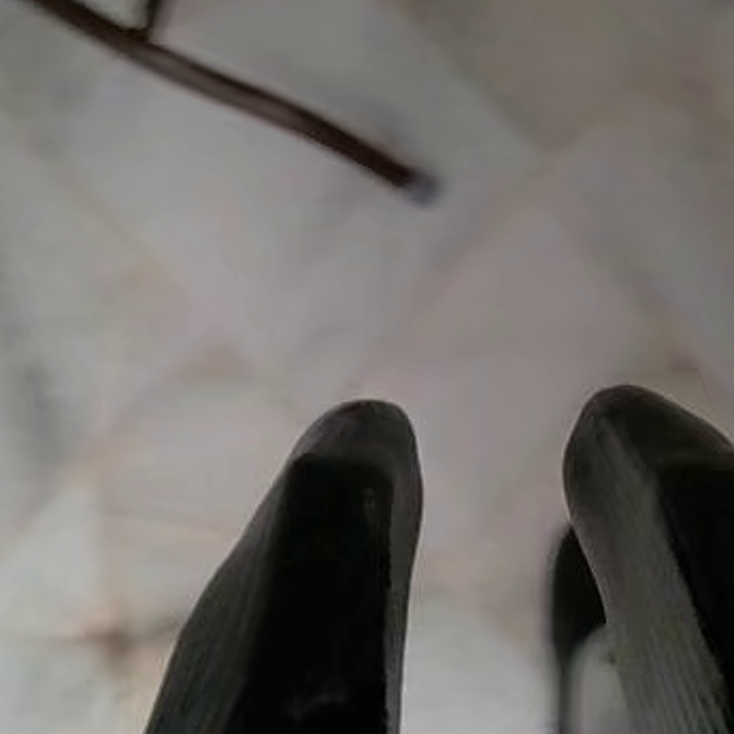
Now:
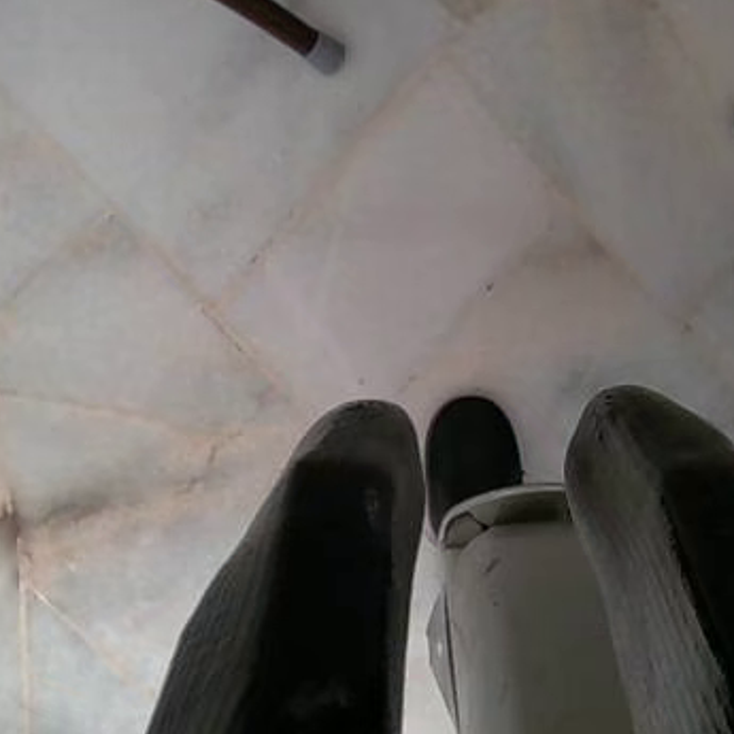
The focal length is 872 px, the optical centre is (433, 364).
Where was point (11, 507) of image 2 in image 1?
[120, 625]
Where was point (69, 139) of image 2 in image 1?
[181, 273]
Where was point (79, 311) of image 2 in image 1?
[188, 435]
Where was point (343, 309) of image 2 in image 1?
[439, 430]
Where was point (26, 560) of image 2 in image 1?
[133, 678]
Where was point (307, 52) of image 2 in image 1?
[401, 187]
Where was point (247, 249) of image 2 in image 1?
[347, 374]
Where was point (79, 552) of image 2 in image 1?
hidden
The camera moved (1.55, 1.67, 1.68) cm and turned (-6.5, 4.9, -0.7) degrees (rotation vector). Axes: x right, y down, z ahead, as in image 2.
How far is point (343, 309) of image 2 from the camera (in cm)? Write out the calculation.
Same point in image 1: (439, 430)
Lens distortion: small
Corrected for the turn = (439, 430) rotated by (6.5, -4.9, 0.7) degrees = (364, 331)
Shift in y = 331 − 309 = 22 px
Pixels from centre = 331 − 364 = -33 px
Depth = (focal length × move down − pixels from centre × move ahead) ÷ shift = (872 × 1.67 − (-33) × 1.68) ÷ 22 = (1456.24 − (-55.44)) ÷ 22 = 1511.68 ÷ 22 = 68.7 cm
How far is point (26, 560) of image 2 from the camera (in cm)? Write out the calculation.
Same point in image 1: (133, 678)
Lens distortion: small
Corrected for the turn = (133, 678) rotated by (6.5, -4.9, 0.7) degrees = (55, 575)
Shift in x = 55 − 26 = 29 px
Pixels from centre = 55 − 433 = -378 px
Depth = (focal length × move right − pixels from centre × move ahead) ÷ shift = (872 × 1.55 − (-378) × 1.68) ÷ 29 = (1351.6 − (-635.04)) ÷ 29 = 1986.64 ÷ 29 = 68.5 cm
